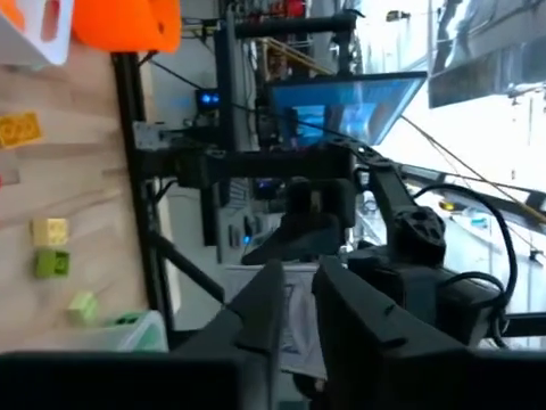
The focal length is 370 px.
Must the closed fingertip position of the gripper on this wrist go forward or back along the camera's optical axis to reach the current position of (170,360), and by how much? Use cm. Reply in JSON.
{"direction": "back", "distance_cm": 7.5}

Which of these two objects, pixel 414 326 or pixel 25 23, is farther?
pixel 25 23

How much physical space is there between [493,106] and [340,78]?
3090 mm

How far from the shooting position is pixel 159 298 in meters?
0.75

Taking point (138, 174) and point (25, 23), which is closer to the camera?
point (25, 23)

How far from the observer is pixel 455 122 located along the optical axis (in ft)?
12.66

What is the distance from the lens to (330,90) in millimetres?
1093

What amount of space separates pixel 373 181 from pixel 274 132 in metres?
0.86

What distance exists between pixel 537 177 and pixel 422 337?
3.72 meters

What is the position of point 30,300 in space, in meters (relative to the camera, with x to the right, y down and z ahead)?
(-0.275, 0.108, 0.407)

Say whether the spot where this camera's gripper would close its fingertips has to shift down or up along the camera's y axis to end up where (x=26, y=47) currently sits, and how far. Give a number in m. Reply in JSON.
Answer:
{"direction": "up", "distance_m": 0.163}

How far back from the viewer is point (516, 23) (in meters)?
3.19

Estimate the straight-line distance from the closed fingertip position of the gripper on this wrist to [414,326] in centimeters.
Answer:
4.7

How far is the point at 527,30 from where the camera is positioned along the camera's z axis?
3.09 meters

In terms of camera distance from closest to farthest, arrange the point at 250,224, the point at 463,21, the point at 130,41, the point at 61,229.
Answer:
the point at 61,229 → the point at 130,41 → the point at 250,224 → the point at 463,21

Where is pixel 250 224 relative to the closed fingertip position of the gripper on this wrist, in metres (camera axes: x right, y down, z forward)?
(-0.115, 0.076, 1.658)

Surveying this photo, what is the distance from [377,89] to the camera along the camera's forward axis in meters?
1.08

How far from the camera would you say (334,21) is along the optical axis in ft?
3.88

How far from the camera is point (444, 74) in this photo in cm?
396.8

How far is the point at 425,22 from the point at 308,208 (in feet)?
15.82

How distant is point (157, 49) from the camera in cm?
57.4

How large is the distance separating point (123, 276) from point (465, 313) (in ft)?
1.75

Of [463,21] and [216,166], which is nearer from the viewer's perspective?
[216,166]

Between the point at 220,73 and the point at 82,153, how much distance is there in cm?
71.0

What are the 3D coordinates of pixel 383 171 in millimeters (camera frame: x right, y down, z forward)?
(165, -50, 555)

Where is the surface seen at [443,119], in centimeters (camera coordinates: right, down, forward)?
(183.8, -92.9, 402.1)

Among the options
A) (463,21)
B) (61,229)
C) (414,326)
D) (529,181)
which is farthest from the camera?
(463,21)
